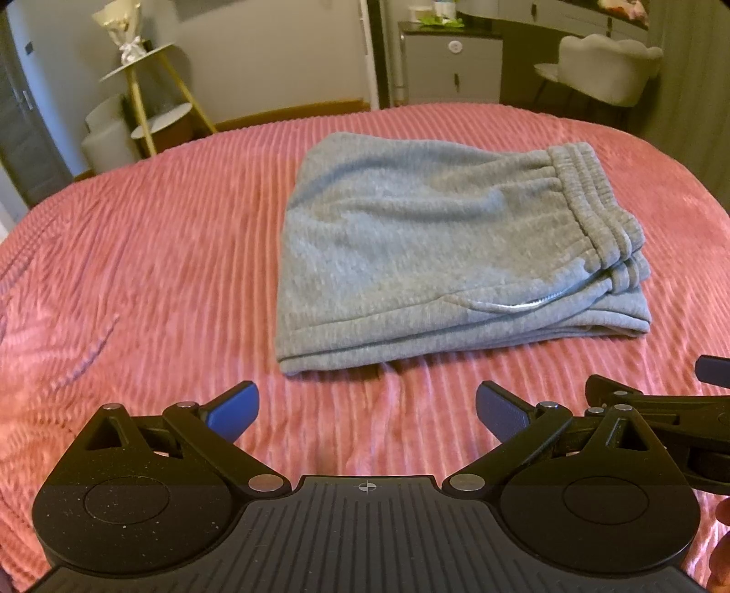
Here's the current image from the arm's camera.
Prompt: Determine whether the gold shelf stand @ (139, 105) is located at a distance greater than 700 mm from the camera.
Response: Yes

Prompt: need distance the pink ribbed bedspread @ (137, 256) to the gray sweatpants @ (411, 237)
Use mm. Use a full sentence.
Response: A string stretched from the pink ribbed bedspread @ (137, 256) to the gray sweatpants @ (411, 237) would measure 366 mm.

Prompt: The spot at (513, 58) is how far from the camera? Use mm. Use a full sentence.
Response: The distance between the lens and the spot at (513, 58) is 1147 mm.

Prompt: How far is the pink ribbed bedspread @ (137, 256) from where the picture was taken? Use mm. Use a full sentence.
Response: Seen from the camera, the pink ribbed bedspread @ (137, 256) lies at a depth of 394 mm.

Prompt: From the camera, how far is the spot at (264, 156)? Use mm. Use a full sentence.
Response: The distance from the camera to the spot at (264, 156) is 467 mm.

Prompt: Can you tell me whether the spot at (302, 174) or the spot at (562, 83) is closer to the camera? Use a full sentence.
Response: Comparing how far the spot at (302, 174) and the spot at (562, 83) are from the camera, the nearer is the spot at (302, 174).

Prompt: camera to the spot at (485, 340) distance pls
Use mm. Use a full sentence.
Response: The estimated depth of the spot at (485, 340) from the camera is 244 mm.

